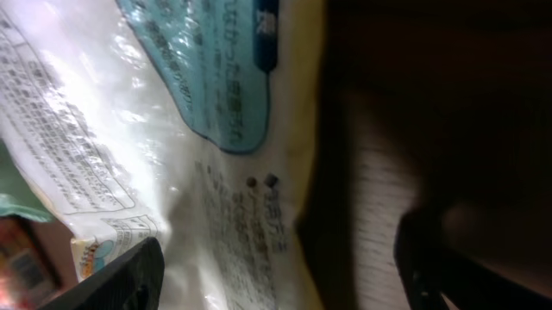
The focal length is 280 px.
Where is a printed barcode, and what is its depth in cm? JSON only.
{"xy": [26, 267], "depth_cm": 20.4}
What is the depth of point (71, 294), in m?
0.062
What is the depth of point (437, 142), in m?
0.081
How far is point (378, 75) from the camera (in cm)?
8.2
